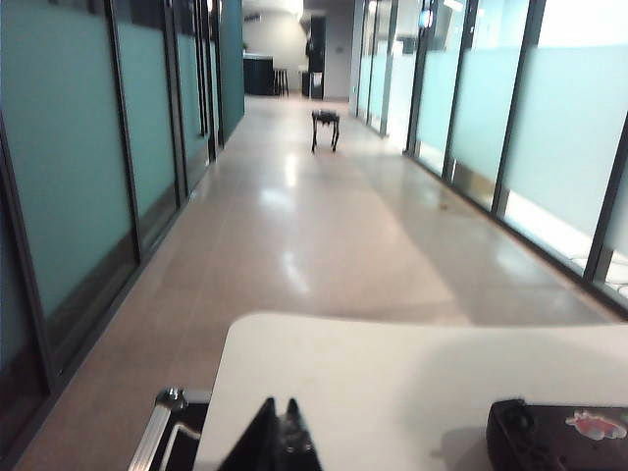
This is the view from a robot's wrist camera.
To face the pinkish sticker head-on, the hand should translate 10.3 inches to the right and 11.0 inches down.
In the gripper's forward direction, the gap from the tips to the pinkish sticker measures 8.5 inches.
